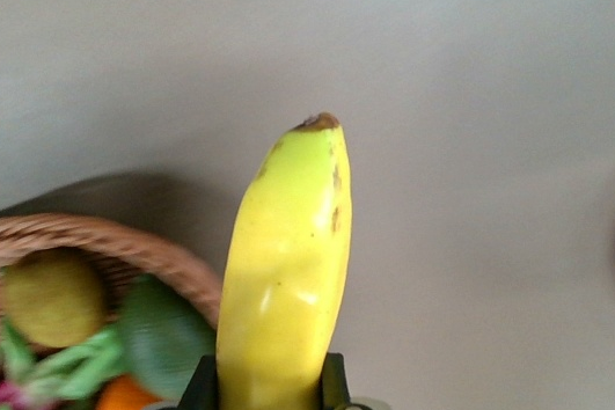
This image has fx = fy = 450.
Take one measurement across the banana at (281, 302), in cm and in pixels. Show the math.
Physical size ≈ 3.5 cm
Opposite edges: (223, 294), (339, 310)
Size in the image = √((339 - 223)² + (310 - 294)²) = 117 px
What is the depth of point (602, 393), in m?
0.399
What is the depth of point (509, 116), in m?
0.304
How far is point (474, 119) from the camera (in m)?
0.303
